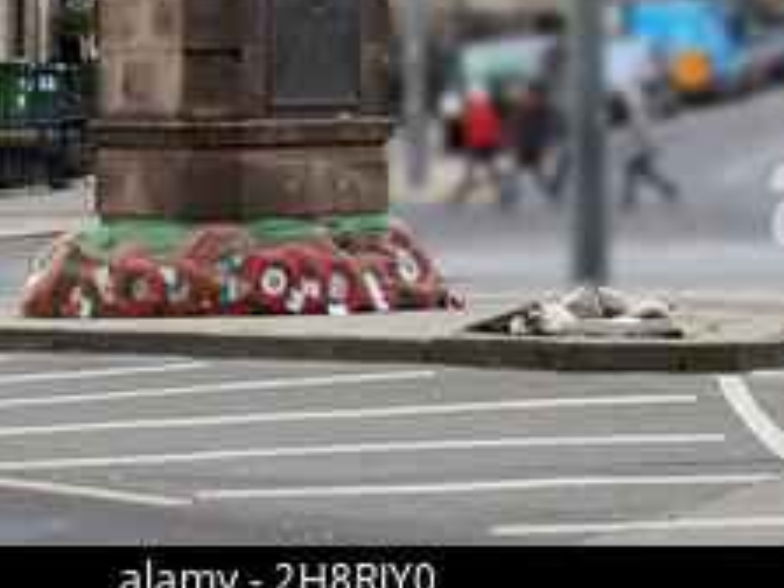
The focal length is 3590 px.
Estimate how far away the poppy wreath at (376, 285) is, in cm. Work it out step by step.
Edges: (373, 255), (385, 313)
Actual size ≈ 37.0 cm
Apparent size = √((385 - 373)² + (313 - 255)²) = 59 px
Depth = focal length · actual size / apparent size = 3590 · 37.0 / 59 = 2251.4 cm
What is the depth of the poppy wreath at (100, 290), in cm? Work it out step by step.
Edges: (106, 252), (106, 318)
Actual size ≈ 41.8 cm
Apparent size = 318 - 252 = 66 px
Depth = focal length · actual size / apparent size = 3590 · 41.8 / 66 = 2273.7 cm
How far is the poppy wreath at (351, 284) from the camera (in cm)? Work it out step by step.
Edges: (348, 255), (348, 315)
Actual size ≈ 37.8 cm
Apparent size = 315 - 255 = 60 px
Depth = focal length · actual size / apparent size = 3590 · 37.8 / 60 = 2261.7 cm
